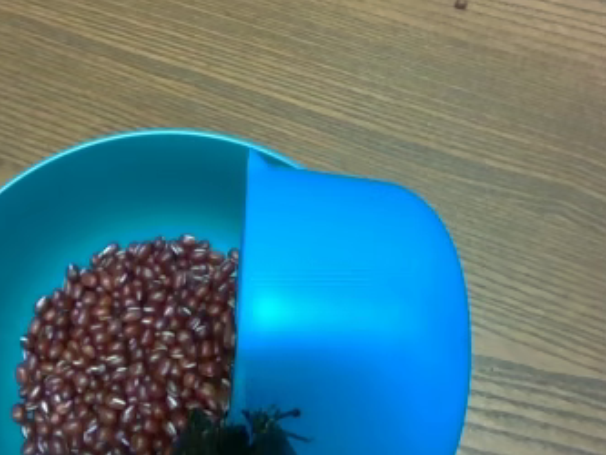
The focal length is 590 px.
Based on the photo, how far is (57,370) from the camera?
0.222 metres

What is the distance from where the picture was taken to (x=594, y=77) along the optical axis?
37.6 cm

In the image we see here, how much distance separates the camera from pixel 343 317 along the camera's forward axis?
105 millimetres

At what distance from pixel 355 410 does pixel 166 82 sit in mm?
275

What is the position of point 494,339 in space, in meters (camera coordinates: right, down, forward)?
(0.095, 0.056, 0.305)

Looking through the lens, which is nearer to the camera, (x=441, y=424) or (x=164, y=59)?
(x=441, y=424)

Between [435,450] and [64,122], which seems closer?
[435,450]

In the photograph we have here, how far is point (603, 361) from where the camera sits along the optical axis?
308mm

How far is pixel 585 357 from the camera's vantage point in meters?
0.307

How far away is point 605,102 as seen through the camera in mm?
370

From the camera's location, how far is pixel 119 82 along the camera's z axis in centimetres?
33.4

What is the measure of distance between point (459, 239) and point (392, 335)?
0.228 m

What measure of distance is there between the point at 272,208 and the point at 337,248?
0.015 m

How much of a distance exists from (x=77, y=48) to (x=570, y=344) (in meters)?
0.317

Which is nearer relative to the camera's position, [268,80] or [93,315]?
[93,315]

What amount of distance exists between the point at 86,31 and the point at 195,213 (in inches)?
6.75

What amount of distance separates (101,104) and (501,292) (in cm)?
24.1

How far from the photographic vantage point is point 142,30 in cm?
35.0

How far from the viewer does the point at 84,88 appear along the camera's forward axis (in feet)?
1.084

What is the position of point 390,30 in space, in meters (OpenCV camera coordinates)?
(0.053, -0.122, 0.372)

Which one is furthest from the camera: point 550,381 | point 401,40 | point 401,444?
point 401,40

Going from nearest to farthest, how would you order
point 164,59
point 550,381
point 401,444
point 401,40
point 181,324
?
point 401,444 < point 181,324 < point 550,381 < point 164,59 < point 401,40

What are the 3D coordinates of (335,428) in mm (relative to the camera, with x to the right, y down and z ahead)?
(6, 36, 106)
